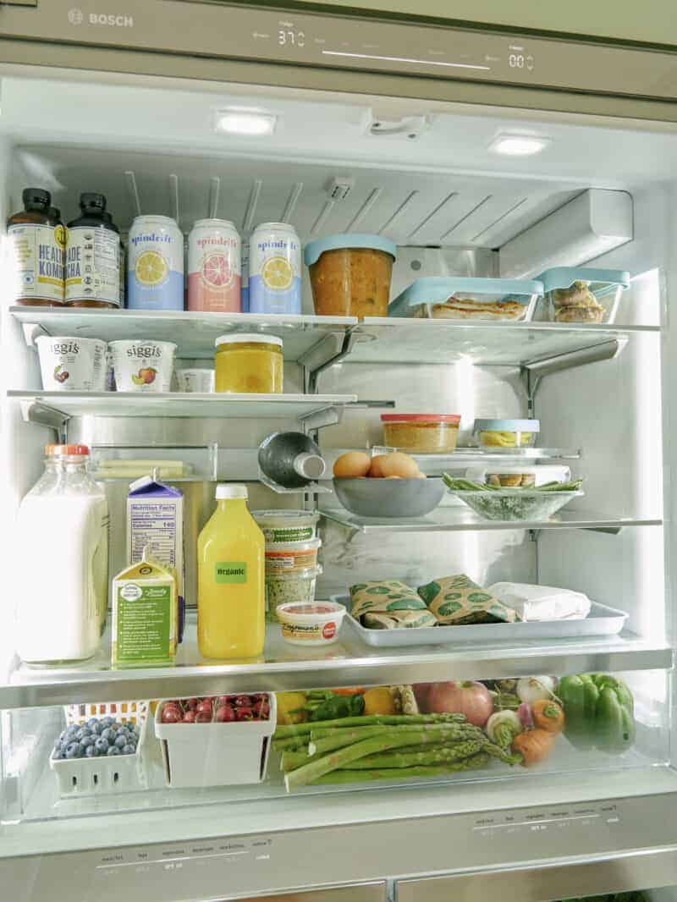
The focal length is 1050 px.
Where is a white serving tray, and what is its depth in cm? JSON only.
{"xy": [488, 630], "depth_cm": 142.8}
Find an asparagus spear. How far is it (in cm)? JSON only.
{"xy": [359, 752], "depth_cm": 140.3}
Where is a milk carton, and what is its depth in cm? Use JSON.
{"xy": [156, 529], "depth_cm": 137.0}
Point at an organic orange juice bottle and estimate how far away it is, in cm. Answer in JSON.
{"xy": [230, 579], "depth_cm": 132.0}
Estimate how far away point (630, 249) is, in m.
1.517
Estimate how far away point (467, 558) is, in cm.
176.2
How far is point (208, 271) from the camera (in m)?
1.381
